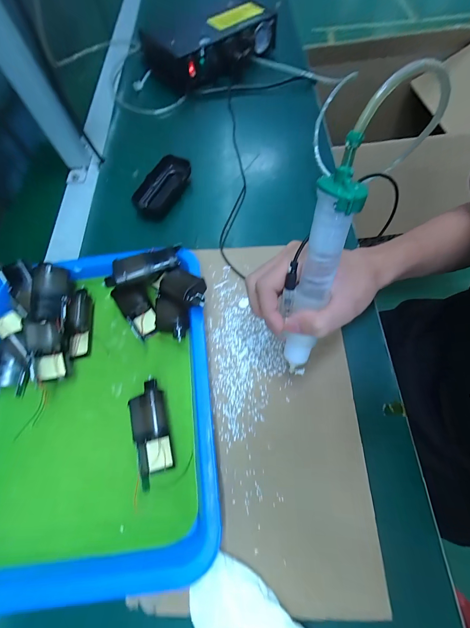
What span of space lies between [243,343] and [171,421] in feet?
0.378

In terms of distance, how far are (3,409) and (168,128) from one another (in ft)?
1.748

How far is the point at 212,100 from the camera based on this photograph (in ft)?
1.725

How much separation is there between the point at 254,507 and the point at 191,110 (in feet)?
2.088

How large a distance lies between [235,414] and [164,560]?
0.425 ft

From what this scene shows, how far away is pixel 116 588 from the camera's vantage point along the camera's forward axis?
215 mm

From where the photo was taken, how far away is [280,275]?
0.230m

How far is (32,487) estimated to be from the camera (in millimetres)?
272

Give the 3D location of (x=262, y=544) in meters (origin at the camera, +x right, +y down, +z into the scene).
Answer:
(0.024, 0.205, 0.250)

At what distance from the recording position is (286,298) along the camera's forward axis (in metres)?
0.232

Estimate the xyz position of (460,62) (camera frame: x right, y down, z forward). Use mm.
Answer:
(679, -758, 817)

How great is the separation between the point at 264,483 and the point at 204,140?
1.853 feet

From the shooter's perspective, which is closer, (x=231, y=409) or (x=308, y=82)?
(x=231, y=409)

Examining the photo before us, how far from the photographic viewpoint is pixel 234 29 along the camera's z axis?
518 millimetres

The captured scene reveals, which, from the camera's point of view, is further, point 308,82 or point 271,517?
point 308,82

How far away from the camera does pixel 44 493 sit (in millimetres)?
269

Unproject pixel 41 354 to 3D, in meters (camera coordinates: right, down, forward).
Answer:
(-0.211, 0.044, 0.296)

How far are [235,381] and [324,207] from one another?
8.04 inches

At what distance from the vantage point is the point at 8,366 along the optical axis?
30.0cm

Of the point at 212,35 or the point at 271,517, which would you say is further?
the point at 212,35

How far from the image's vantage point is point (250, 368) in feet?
1.027

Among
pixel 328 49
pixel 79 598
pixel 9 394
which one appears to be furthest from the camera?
pixel 328 49

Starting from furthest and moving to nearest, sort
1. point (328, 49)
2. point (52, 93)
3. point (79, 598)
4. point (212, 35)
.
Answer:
point (328, 49) > point (212, 35) > point (52, 93) > point (79, 598)
